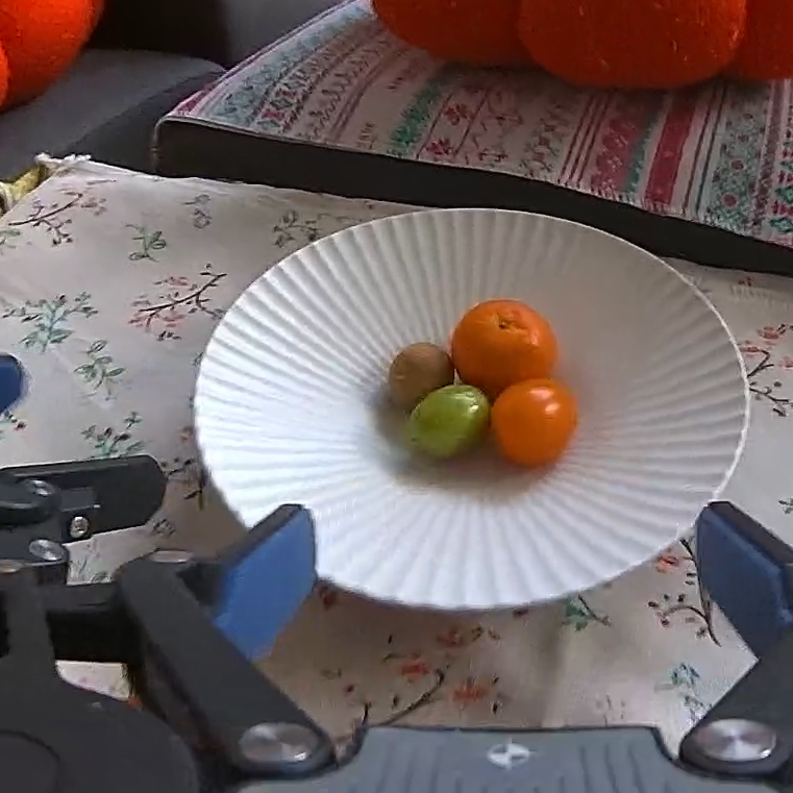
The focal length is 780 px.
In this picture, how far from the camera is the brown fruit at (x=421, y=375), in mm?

313 millimeters.

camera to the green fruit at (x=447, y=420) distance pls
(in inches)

11.5 inches.

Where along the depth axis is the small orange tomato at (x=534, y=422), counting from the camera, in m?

0.290 meters.

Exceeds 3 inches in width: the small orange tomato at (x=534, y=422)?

No.

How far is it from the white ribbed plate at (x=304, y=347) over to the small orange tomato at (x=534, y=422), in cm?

10.4 centimeters.

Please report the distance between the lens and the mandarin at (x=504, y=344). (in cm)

30.8 centimeters.

